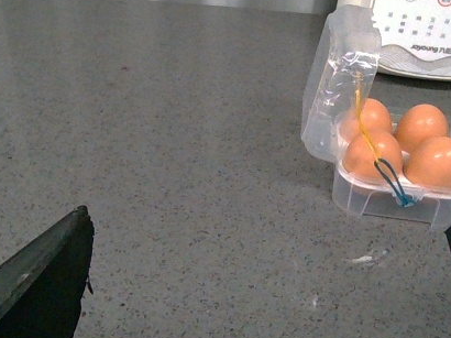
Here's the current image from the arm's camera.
Measured against the claw, the egg at x=438, y=163 lies right.
Projected onto the approach axis, the distance from the fingertips to the egg at x=438, y=163 comes to 0.177 meters.
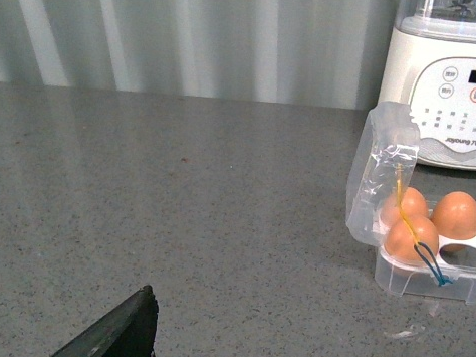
Measured against the claw, the egg at x=415, y=203 lies right.
Projected onto the approach axis, the distance from the fingertips to the egg at x=415, y=203 comes to 0.226 meters.
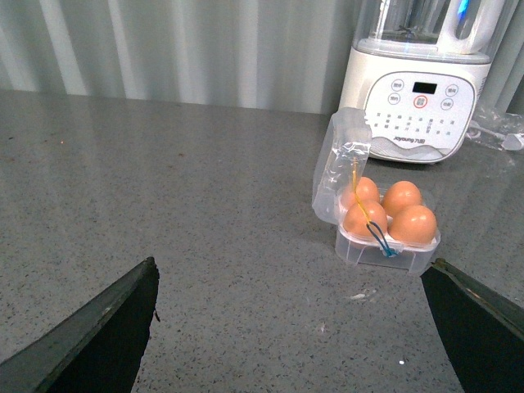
Measured against the claw, the egg at x=413, y=225 lies right.
Projected onto the approach axis, the distance from the fingertips to the egg at x=413, y=225 comes to 0.178 meters.
